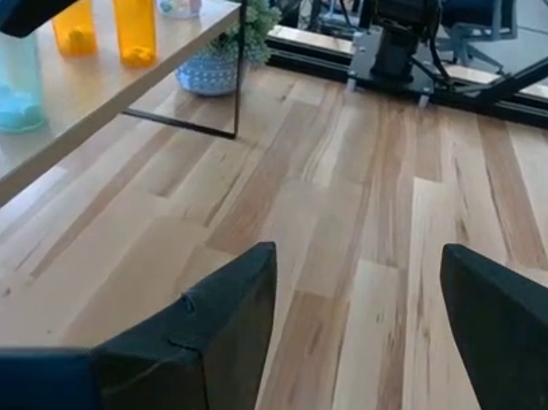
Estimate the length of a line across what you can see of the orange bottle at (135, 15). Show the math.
Physical size ≈ 2.2 cm
Endpoints: (115, 16), (154, 15)
Size in pixels = sqrt((154 - 115)^2 + (16 - 15)^2) = 39 px
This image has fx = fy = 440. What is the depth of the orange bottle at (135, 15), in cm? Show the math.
Distance from the camera = focal length * physical size / size in pixels = 440 * 2.2 / 39 = 24.8 cm
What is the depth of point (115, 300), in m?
0.306
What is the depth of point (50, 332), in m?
0.280
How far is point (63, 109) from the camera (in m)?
0.223
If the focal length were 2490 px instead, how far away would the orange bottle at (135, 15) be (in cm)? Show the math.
Distance from the camera = focal length * physical size / size in pixels = 2490 * 2.2 / 39 = 140.5 cm
